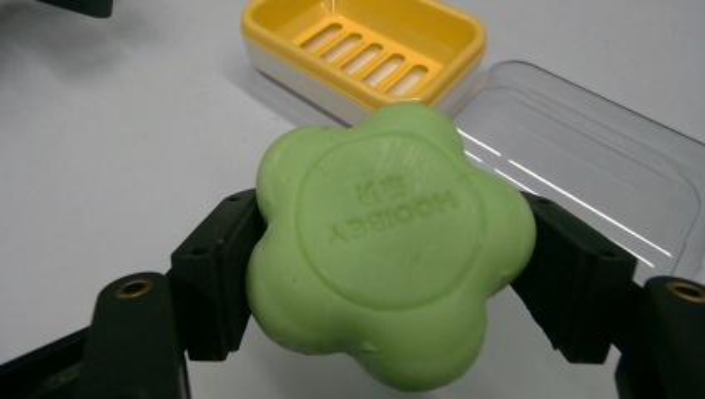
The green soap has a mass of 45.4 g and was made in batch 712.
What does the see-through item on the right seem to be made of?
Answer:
It seems to be made of clear, shiny plastic.
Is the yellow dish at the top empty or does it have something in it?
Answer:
It's empty.
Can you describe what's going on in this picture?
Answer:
A black two-fingered gripper is holding a green, flower-shaped bar of soap with lettering pressed into it. Behind it, a yellow and white slotted dish and a clear plastic tray or lid sit on a plain pale grey surface.
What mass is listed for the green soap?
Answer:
45.4 g
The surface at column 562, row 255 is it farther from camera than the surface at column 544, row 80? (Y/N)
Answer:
N
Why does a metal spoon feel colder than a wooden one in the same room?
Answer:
Metal conducts heat away from your hand faster than wood does.
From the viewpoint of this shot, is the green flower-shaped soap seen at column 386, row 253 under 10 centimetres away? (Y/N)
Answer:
Y
